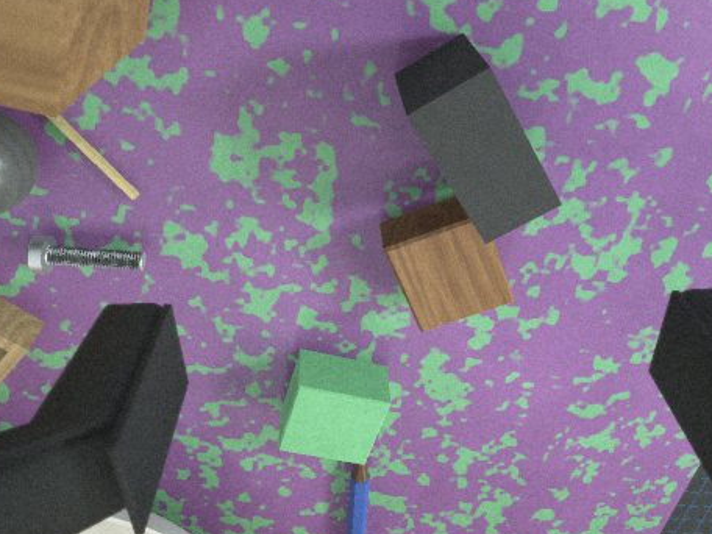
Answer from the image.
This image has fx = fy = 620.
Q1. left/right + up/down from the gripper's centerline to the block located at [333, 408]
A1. Shift 1.8 centimeters left and 14.1 centimeters down.

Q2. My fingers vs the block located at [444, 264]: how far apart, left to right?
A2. For the block located at [444, 264]: 2.5 centimeters right.

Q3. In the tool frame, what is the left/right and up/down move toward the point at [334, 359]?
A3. I'd say 1.8 centimeters left and 13.3 centimeters down.

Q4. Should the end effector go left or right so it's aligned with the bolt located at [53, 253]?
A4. The bolt located at [53, 253]? left.

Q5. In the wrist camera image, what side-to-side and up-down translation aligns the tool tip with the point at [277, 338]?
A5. 4.4 centimeters left and 12.2 centimeters down, then it's aligned.

